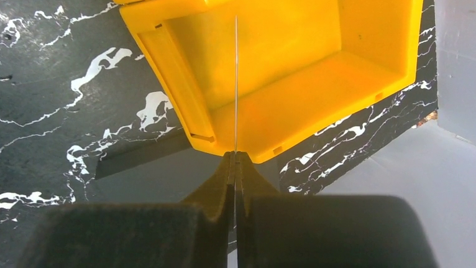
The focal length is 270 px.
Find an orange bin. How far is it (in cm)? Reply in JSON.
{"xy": [329, 20], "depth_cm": 24.3}
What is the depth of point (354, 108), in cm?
20.1
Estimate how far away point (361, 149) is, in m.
0.358
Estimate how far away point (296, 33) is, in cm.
23.8
